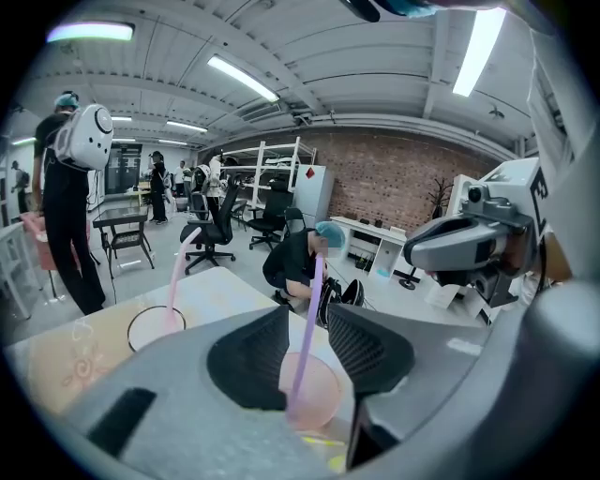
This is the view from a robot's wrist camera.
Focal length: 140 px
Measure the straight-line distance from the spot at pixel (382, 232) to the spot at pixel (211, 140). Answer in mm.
6999 mm
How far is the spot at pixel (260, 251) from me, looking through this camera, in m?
Maybe 2.299 m.
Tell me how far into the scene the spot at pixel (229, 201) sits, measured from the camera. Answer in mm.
It's roughly 1492 mm from the lens.
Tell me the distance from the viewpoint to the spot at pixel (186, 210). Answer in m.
Looks like 3.748 m.
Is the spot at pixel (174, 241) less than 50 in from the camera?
no
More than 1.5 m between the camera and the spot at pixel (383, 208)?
yes
